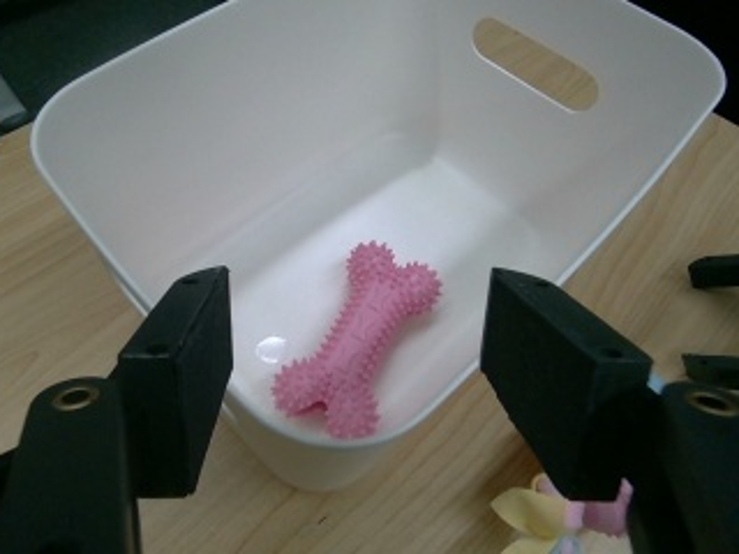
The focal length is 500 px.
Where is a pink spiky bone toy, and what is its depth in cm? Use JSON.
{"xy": [359, 340], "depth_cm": 27.2}
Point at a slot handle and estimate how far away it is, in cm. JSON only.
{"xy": [534, 63], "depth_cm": 45.0}
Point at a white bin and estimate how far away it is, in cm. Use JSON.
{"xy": [167, 148], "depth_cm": 25.3}
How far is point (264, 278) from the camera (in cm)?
31.9
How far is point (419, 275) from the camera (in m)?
0.292
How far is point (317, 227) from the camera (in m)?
0.339
